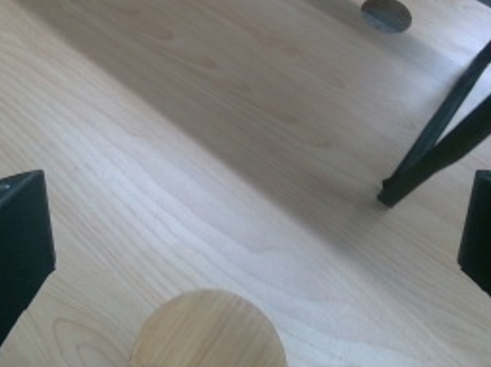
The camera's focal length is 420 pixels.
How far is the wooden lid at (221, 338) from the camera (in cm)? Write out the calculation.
True span ≈ 5.9 cm
Opposite edges: (138, 338), (279, 338)
Apparent span = 279 − 138 = 141 px
Depth = focal length × true span ÷ apparent span = 420 × 5.9 ÷ 141 = 17.6 cm
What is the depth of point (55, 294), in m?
0.266
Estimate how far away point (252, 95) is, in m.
0.343
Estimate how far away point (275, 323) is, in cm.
27.1
